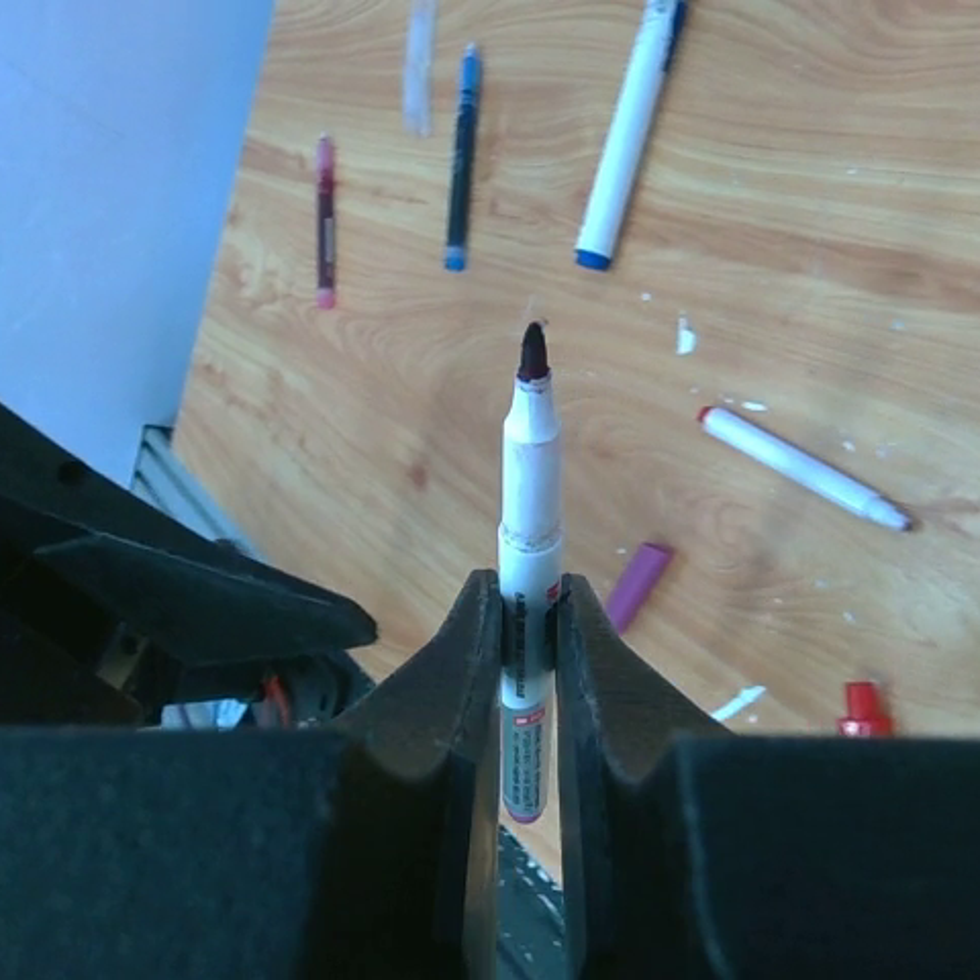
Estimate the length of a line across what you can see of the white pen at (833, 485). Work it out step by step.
Real size ≈ 8.1 cm
Endpoints: (700, 413), (908, 526)
Size in the image = sqrt((908 - 700)^2 + (526 - 413)^2) = 237 px
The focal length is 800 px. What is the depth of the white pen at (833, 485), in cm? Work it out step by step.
Distance = focal length * real size / size in the image = 800 * 8.1 / 237 = 27.3 cm
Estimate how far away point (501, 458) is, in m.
0.375
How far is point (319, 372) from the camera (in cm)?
50.5
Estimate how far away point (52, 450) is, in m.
0.192
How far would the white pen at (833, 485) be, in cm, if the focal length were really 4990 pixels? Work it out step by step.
Distance = focal length * real size / size in the image = 4990 * 8.1 / 237 = 170.5 cm
